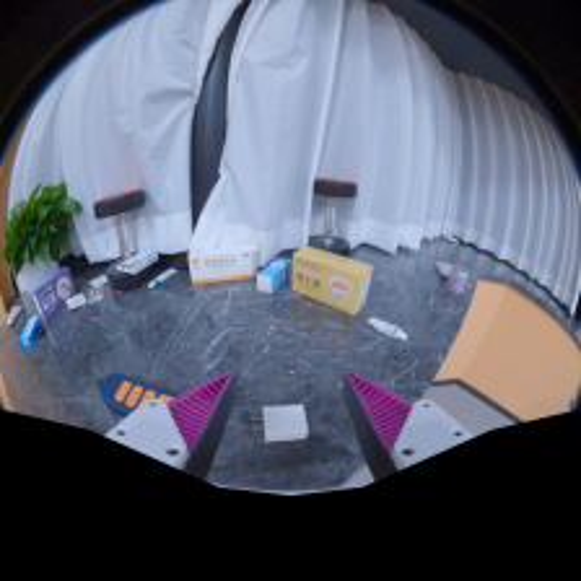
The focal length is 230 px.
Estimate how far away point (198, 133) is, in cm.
44.8
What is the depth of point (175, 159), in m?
0.46
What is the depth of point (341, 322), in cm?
46.1
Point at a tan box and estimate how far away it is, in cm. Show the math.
Pixel: (341, 284)
Endpoints: (295, 268), (366, 292)
Span in the image = √((366 - 295)² + (292 - 268)²) = 75 px
True span ≈ 17.0 cm
Depth = focal length · true span / span in the image = 230 · 17.0 / 75 = 52.1 cm
